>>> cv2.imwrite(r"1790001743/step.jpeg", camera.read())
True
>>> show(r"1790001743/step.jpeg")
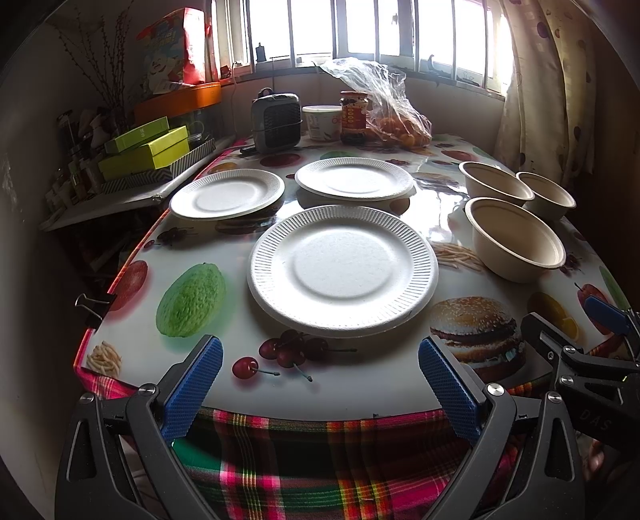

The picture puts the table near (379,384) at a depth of 5.7 in.
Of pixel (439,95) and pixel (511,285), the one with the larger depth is pixel (439,95).
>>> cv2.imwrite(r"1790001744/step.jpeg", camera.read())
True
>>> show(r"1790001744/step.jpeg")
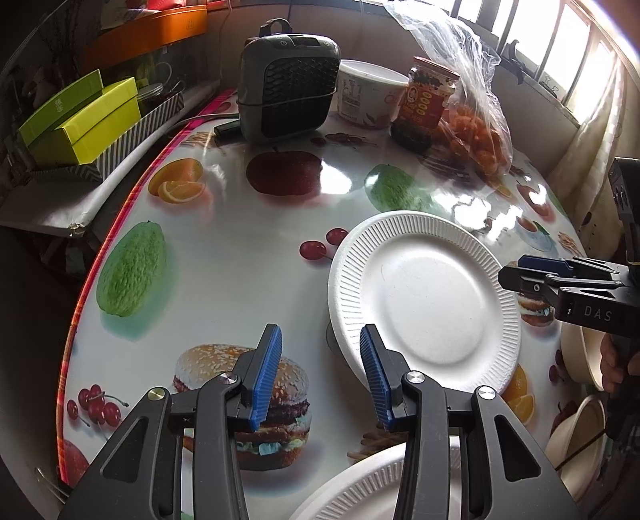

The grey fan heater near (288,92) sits 8.0 in from the camera.
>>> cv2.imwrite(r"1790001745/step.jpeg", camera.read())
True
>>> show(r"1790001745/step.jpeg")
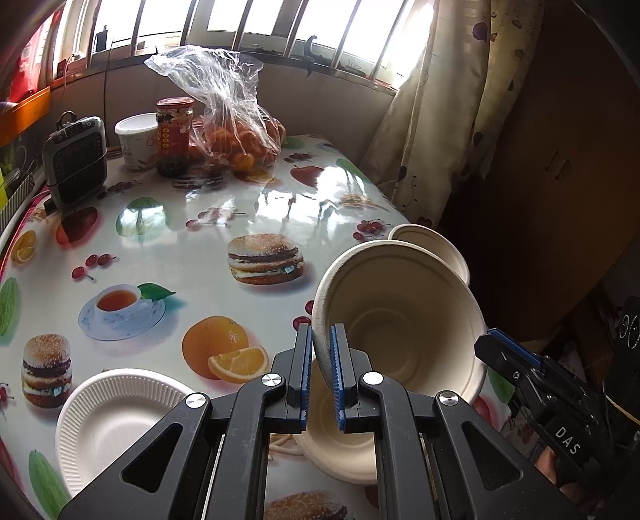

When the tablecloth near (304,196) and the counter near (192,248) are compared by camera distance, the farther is the tablecloth.
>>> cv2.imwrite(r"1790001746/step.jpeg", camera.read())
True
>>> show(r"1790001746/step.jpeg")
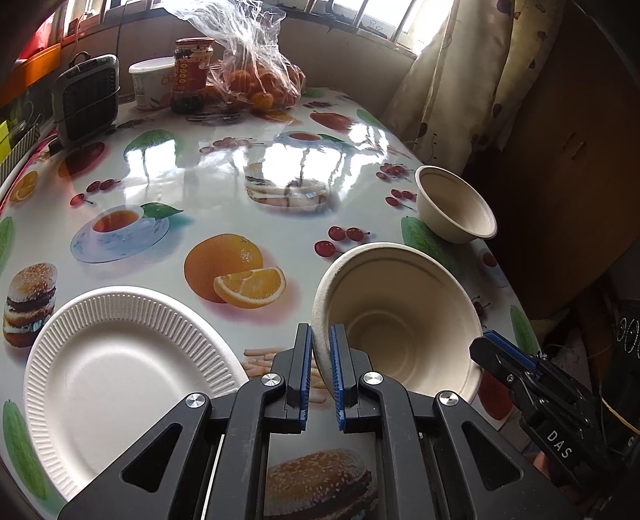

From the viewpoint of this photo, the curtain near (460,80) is 14.9 in away.
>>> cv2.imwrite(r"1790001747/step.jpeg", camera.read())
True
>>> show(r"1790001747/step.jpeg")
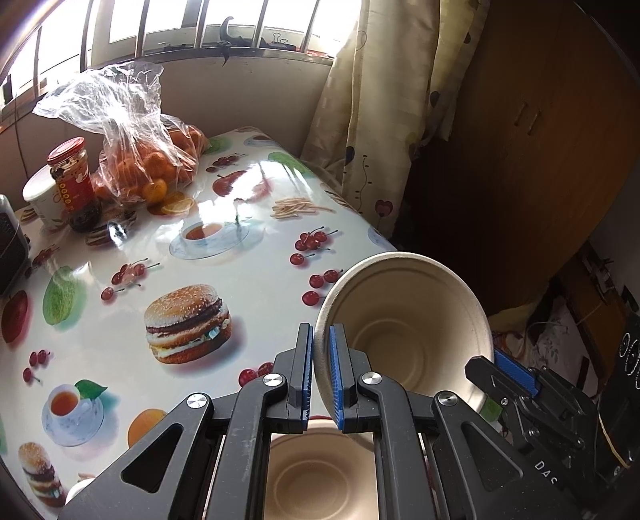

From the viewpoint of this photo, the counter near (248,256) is 11.6 in away.
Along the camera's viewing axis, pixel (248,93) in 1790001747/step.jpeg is 18.8 in out.
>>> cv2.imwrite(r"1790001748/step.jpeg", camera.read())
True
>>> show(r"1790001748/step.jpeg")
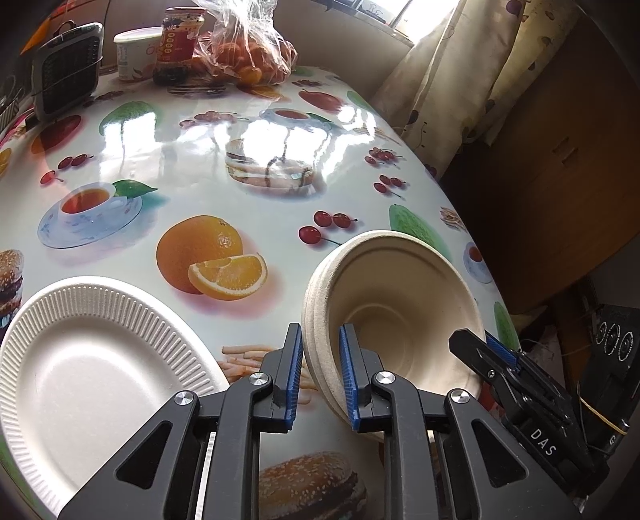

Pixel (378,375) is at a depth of 3.1 in.
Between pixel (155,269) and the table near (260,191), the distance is 4.5 in.
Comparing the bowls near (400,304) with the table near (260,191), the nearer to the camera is the bowls.
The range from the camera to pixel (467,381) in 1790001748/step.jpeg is 5.1 in.
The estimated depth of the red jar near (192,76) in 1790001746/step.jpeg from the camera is 10.0 in.
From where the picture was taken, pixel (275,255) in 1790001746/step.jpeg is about 8.0 in away.
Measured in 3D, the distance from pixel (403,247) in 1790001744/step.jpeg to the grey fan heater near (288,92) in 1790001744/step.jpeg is 7.6 in.
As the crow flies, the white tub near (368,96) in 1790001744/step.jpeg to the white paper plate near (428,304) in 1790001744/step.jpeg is 11.1 in.
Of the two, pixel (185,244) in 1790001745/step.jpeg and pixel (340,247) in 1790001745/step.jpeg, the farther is pixel (340,247) in 1790001745/step.jpeg.
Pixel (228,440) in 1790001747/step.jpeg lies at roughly 2.0 in from the camera.
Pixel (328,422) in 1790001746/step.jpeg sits 5.6 in from the camera.
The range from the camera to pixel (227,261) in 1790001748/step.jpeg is 6.5 in.
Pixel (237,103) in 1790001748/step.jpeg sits 10.7 in from the camera.
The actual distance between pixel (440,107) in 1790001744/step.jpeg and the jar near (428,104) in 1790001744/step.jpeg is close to 0.7 in.
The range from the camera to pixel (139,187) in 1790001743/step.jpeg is 18.7 in.
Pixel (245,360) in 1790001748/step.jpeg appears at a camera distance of 5.5 in.
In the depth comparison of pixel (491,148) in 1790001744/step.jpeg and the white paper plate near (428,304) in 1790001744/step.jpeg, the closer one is the white paper plate near (428,304) in 1790001744/step.jpeg.
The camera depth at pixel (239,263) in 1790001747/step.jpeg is 11.2 in.
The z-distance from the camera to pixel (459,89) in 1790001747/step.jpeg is 23.4 in.
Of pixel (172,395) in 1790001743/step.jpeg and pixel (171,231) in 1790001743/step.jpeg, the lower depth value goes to pixel (172,395) in 1790001743/step.jpeg.
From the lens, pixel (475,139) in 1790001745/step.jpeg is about 27.1 in away.
